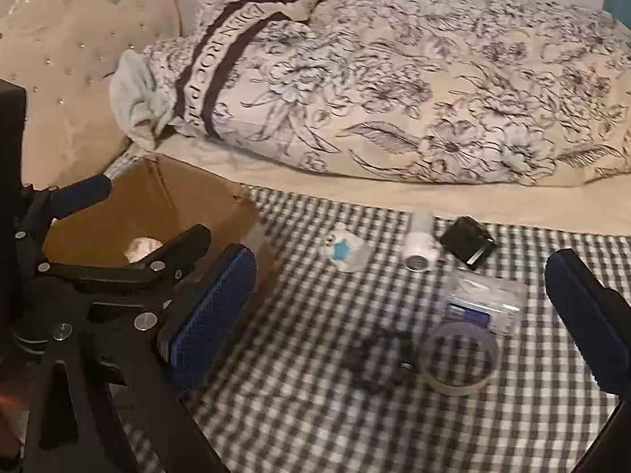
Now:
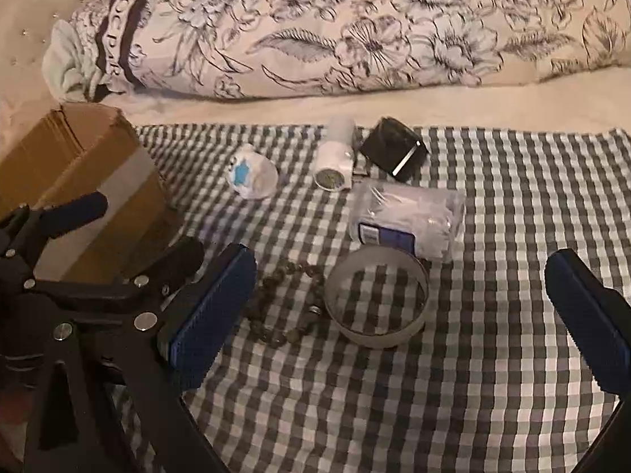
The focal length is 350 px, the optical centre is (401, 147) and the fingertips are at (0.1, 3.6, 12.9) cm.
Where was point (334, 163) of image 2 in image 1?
[422, 251]
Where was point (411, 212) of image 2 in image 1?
[485, 296]
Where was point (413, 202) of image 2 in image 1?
[486, 288]
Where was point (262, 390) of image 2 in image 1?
[360, 426]
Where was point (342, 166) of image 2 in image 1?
[428, 254]
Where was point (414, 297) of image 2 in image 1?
[483, 359]
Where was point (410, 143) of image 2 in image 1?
[483, 239]
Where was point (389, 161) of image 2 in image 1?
[465, 253]
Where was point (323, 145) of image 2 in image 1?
[410, 233]
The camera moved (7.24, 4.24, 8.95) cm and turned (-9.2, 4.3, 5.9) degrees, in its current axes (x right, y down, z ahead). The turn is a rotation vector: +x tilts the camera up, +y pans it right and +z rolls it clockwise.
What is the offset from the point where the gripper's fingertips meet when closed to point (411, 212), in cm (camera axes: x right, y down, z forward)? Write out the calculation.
In image 1: (485, 296)
Lens distortion: too large to triangulate
Depth ≈ 27.6 cm
Right of the camera = (x − centre x) × depth / focal length = (411 − 401) × 27.6 / 350 = 0.8 cm
Down from the camera = (y − centre y) × depth / focal length = (212 − 147) × 27.6 / 350 = 5.1 cm
From the fingertips = (right, down, depth) − fingertips = (0.8, 5.1, 27.6) − (0.1, 3.6, 12.9) = (0.7, 1.5, 14.7) cm
Would closing now pinch that exact spot? no
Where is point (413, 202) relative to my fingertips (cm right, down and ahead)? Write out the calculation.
In image 1: (486, 288)
Lens distortion: too large to triangulate
Depth ≈ 28.1 cm
Right of the camera = (x − centre x) × depth / focal length = (413 − 401) × 28.1 / 350 = 1.0 cm
Down from the camera = (y − centre y) × depth / focal length = (202 − 147) × 28.1 / 350 = 4.4 cm
From the fingertips = (right, down, depth) − fingertips = (1.0, 4.4, 28.1) − (0.1, 3.6, 12.9) = (0.9, 0.8, 15.2) cm
Would closing now pinch that exact spot? no
